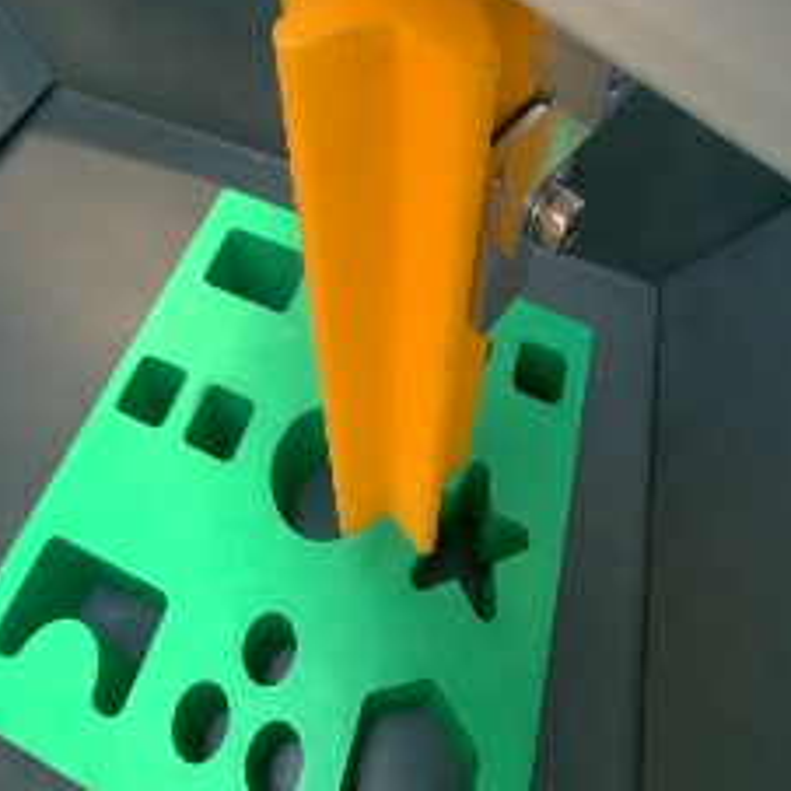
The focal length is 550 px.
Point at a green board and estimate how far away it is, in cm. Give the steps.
Pixel: (176, 610)
Endpoints: (69, 454), (546, 637)
Size in the image = √((546 - 69)² + (637 - 454)²) = 511 px
Actual size ≈ 22.7 cm
Depth = focal length × actual size / size in the image = 550 × 22.7 / 511 = 24.4 cm
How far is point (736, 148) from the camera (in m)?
0.322
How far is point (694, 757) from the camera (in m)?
0.234
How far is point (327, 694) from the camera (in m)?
0.217
